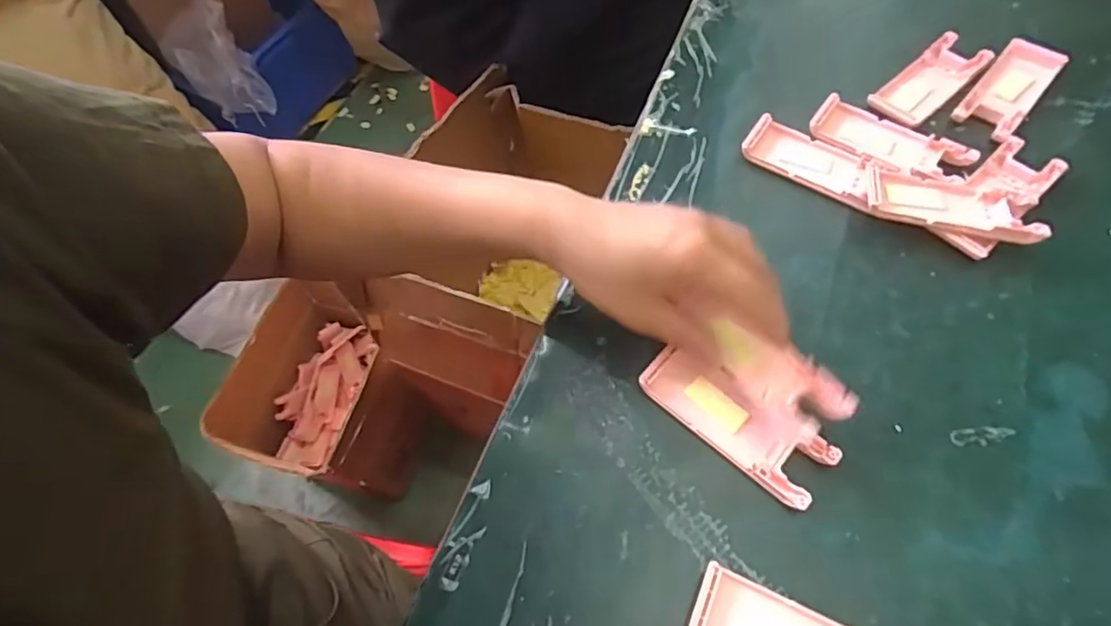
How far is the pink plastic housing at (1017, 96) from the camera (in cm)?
41.9
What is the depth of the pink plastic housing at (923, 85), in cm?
42.8
